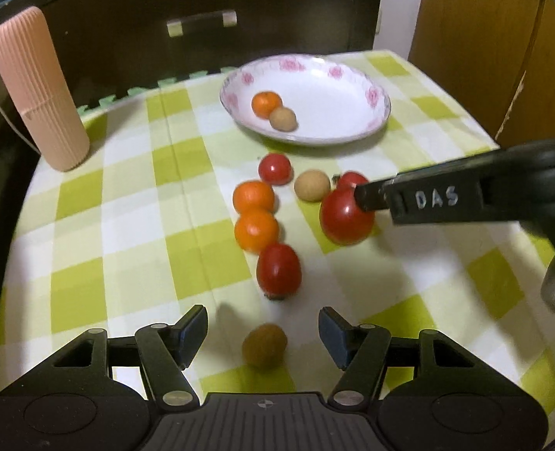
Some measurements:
| further back: point (280,191) or point (310,15) | point (310,15) |
| d(point (459,257), point (280,191)) | 17.1 centimetres |
| Distance (point (226,225), point (356,208)) | 10.2 centimetres |
